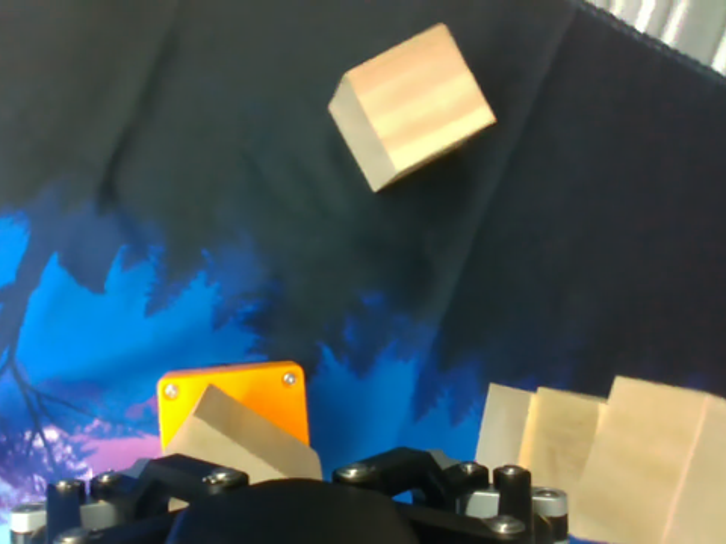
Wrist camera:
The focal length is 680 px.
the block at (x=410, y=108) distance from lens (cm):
36
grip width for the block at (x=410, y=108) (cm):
8
